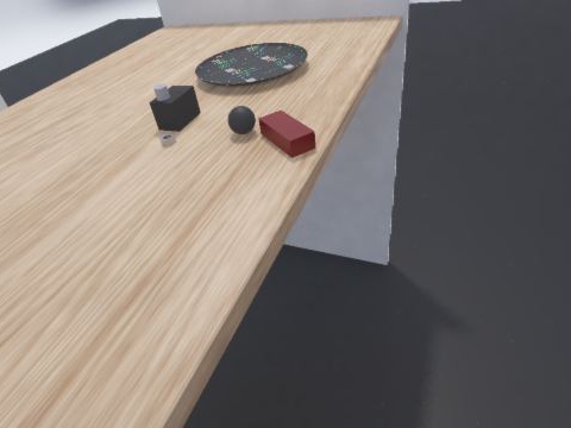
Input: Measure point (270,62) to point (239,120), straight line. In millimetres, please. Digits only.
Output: 298
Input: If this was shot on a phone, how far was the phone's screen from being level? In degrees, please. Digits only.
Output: 51
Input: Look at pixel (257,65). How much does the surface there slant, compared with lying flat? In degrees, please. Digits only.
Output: 0
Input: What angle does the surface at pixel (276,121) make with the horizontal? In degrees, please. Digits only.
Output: 1
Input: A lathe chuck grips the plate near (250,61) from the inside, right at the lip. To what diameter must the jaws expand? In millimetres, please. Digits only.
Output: 217
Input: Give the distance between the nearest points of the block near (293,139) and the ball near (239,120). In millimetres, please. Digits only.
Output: 7
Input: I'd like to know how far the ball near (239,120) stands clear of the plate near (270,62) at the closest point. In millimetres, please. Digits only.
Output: 126
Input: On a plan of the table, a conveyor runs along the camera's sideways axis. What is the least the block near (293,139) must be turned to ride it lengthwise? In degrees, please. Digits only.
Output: 60
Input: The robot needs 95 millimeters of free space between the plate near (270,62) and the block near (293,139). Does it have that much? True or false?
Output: True.
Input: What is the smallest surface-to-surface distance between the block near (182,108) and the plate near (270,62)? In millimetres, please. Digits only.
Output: 75
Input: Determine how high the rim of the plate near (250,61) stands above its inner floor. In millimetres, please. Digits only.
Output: 14
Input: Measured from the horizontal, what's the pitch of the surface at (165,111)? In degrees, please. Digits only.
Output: 89
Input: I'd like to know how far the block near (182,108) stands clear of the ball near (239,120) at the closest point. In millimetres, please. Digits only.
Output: 86
